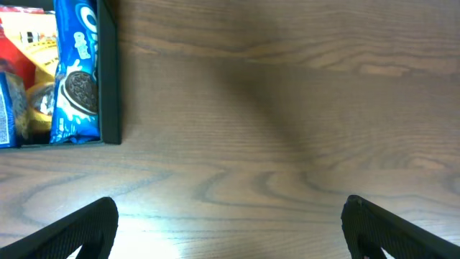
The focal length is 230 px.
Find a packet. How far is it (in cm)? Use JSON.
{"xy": [75, 118], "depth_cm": 23.1}
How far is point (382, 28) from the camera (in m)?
0.459
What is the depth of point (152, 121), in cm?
34.5
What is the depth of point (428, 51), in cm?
47.8
